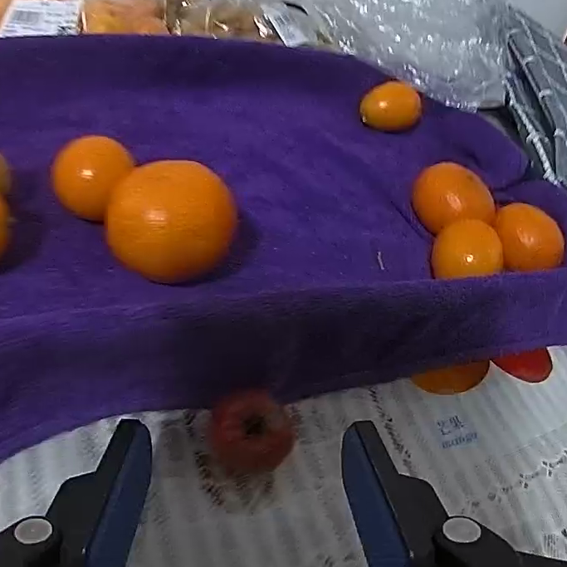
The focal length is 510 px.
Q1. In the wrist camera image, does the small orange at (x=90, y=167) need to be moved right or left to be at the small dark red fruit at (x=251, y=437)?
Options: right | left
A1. right

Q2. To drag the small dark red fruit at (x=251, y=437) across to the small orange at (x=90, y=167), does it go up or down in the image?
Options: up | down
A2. up

